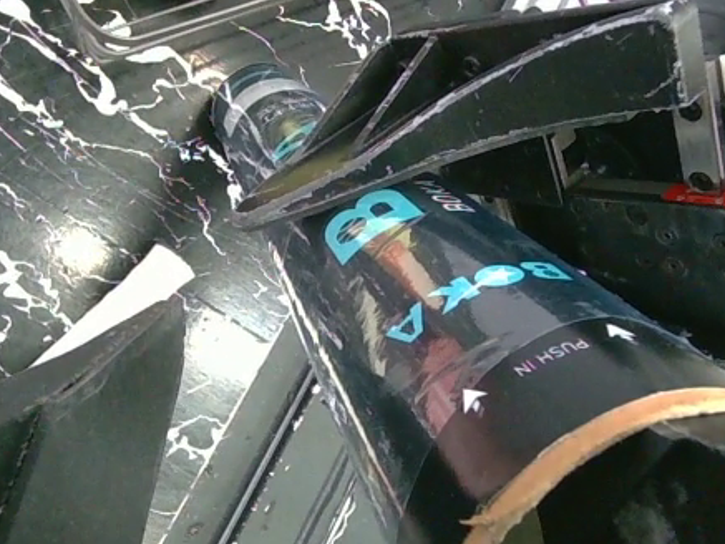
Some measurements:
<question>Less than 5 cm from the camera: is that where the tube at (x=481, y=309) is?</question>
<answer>No.</answer>
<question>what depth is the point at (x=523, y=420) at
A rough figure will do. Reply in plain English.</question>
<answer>Its depth is about 9 cm.</answer>
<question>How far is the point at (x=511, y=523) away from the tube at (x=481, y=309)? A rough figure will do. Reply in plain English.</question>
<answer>My estimate is 4 cm.</answer>
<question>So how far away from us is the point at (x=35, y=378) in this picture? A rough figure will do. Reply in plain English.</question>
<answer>Somewhere near 9 cm.</answer>
